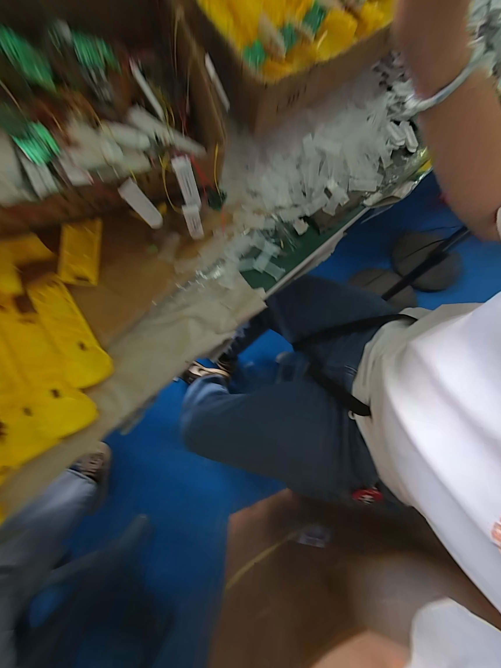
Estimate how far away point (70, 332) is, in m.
0.293
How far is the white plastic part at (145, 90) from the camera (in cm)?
27.3
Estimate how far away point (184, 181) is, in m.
0.272
